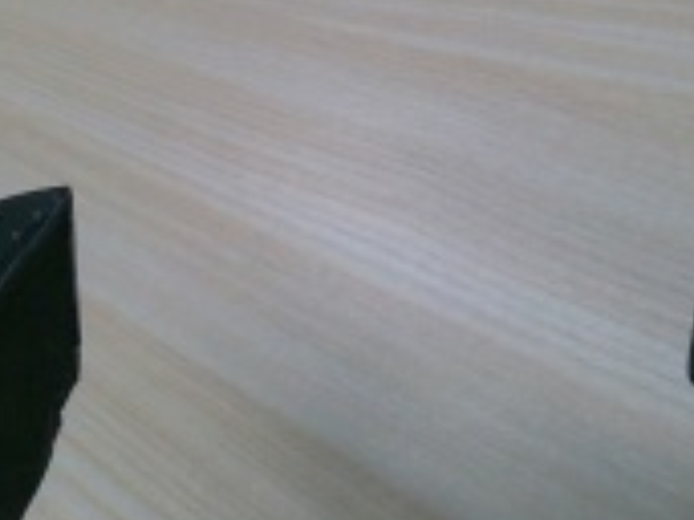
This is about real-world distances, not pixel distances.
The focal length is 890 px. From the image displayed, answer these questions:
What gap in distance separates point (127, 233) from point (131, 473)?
5.3cm

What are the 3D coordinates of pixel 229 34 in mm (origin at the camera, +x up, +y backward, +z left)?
(55, -210, 29)

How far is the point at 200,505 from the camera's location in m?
0.145

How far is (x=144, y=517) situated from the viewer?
0.483 ft

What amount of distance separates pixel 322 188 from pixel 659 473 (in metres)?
0.080

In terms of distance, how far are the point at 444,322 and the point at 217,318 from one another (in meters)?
0.043

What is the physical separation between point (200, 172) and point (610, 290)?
0.088 metres

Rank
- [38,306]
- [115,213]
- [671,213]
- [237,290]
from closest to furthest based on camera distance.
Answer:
[38,306]
[671,213]
[237,290]
[115,213]

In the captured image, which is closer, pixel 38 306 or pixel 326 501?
pixel 38 306

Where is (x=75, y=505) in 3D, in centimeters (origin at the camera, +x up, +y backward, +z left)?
(-4.2, -15.2, 4.7)

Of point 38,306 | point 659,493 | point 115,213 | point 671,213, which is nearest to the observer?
point 38,306

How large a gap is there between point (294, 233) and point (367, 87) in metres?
0.038

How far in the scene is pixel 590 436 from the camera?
13.1 centimetres

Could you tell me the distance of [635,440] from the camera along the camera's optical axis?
129mm

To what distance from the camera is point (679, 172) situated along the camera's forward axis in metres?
0.149

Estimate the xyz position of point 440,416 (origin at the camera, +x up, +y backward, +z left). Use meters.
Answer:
(-0.024, -0.140, -0.014)

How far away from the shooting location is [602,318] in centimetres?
14.0

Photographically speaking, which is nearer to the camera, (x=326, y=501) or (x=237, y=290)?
(x=326, y=501)

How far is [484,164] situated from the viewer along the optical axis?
0.537 feet

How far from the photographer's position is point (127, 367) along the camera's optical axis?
0.541ft

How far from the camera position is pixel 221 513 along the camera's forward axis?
0.143 m

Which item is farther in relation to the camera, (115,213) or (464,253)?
(115,213)

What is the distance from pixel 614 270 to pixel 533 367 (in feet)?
0.069
